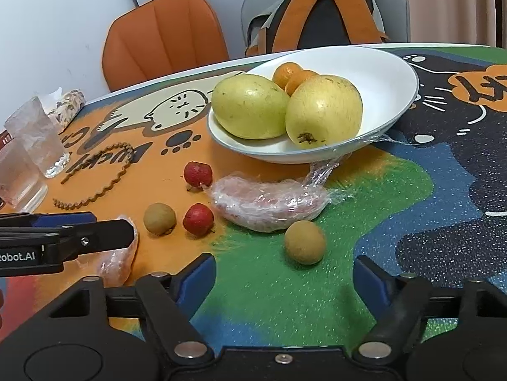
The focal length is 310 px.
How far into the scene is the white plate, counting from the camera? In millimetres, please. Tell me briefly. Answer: Somewhere near 299 mm.
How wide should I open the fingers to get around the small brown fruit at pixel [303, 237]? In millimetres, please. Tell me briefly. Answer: The small brown fruit at pixel [303, 237]: about 26 mm.
